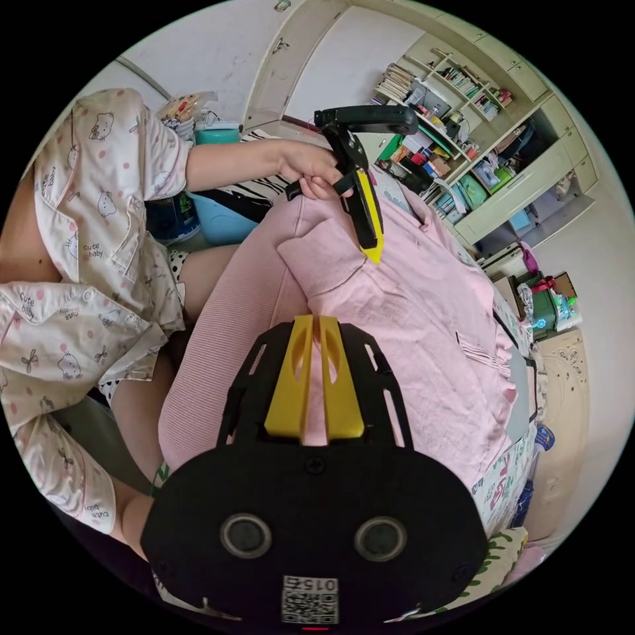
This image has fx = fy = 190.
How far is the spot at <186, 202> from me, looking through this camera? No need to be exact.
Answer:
From where the picture was taken, the spot at <186, 202> is about 57 cm away.
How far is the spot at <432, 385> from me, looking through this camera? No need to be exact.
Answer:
From where the picture was taken, the spot at <432, 385> is about 26 cm away.
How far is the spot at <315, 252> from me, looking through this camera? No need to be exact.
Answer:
From where the picture was taken, the spot at <315, 252> is about 25 cm away.
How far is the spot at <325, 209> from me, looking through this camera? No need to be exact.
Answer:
From where the picture was taken, the spot at <325, 209> is about 31 cm away.
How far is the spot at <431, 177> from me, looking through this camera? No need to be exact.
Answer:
From where the picture was taken, the spot at <431, 177> is about 163 cm away.
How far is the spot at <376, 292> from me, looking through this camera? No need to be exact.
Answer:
From where the picture was taken, the spot at <376, 292> is about 28 cm away.
